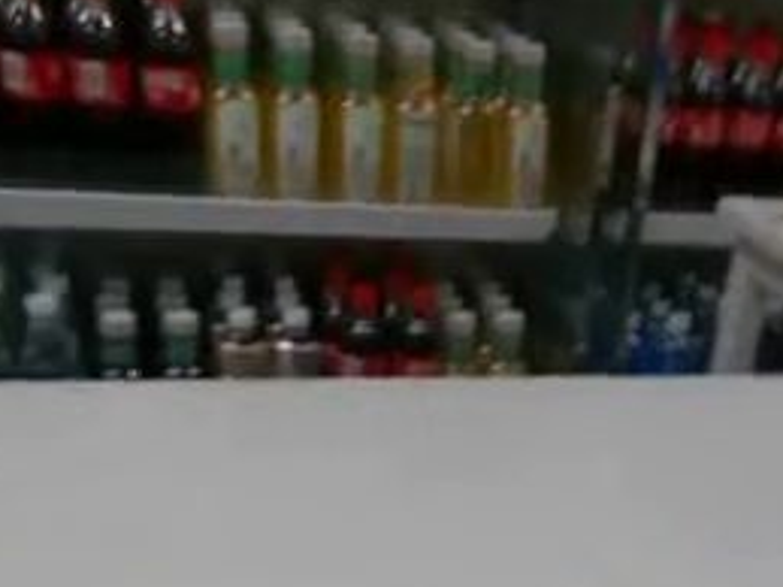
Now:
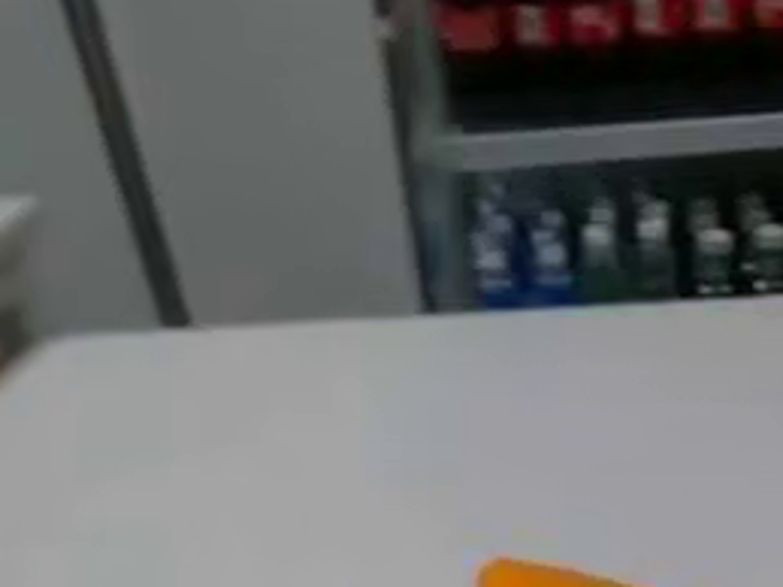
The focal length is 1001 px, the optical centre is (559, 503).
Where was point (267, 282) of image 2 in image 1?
out of view
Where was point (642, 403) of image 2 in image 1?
out of view
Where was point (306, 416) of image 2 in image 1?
out of view
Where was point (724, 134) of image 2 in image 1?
[114, 211]
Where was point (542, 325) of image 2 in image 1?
out of view
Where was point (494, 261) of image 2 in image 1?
out of view
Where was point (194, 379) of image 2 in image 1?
out of view
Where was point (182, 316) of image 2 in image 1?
out of view
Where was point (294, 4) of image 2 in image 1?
out of view
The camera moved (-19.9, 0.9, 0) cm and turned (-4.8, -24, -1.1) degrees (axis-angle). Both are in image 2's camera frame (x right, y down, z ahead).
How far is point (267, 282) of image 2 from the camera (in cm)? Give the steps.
In image 1: out of view, so can't triangulate
Estimated depth ~ 193.0 cm
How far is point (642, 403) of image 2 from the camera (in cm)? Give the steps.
In image 1: out of view, so can't triangulate
Estimated depth ~ 50.6 cm
